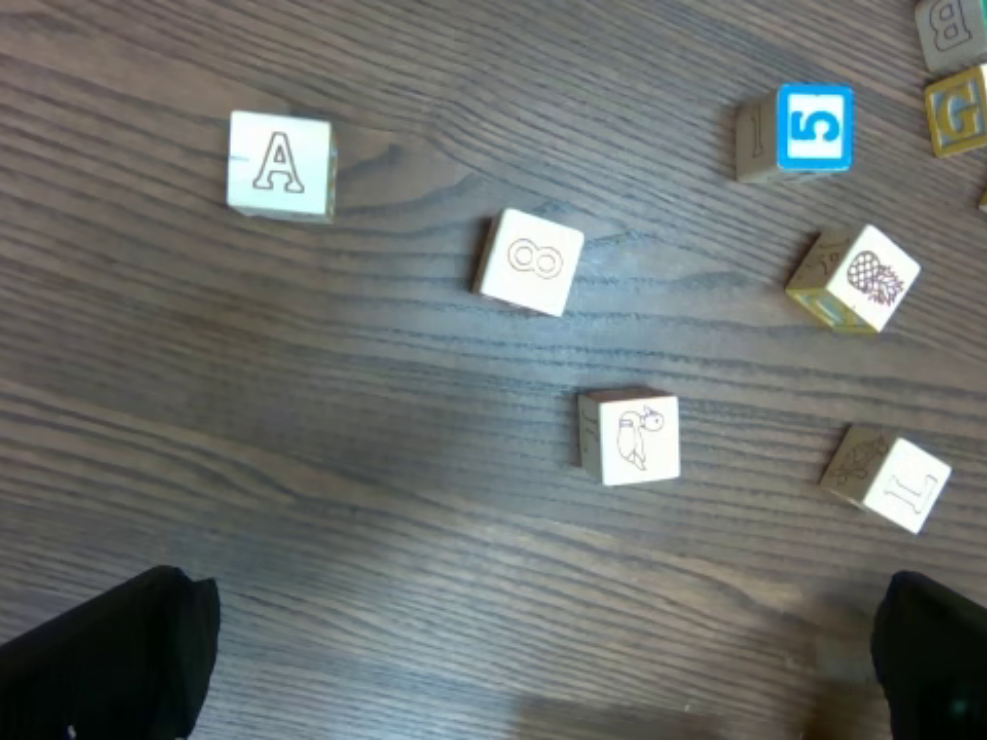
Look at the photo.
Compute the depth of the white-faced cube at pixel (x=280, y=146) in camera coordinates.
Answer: 8.2 inches
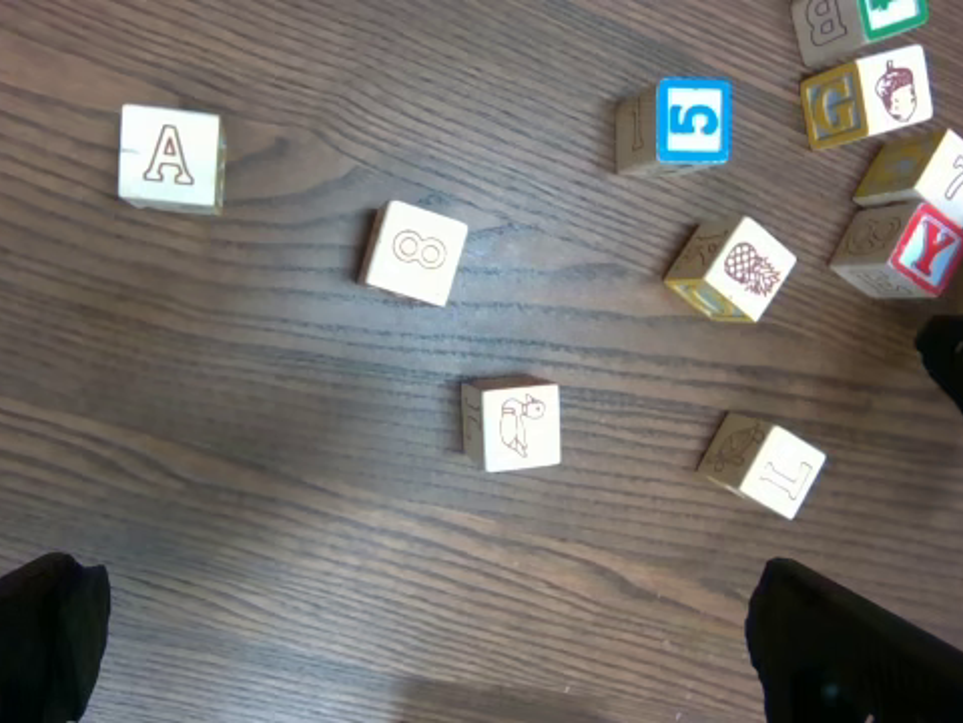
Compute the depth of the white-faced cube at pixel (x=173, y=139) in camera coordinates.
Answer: 8.2 inches
